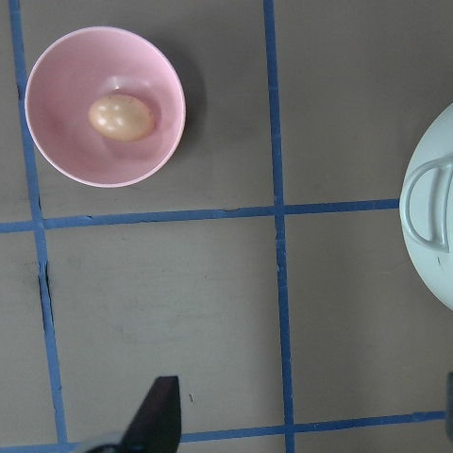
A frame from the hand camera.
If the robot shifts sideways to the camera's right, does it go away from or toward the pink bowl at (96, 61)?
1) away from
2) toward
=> 1) away from
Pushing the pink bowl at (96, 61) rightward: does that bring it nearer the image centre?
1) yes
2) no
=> 1) yes
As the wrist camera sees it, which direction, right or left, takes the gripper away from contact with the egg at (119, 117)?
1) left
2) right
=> 2) right
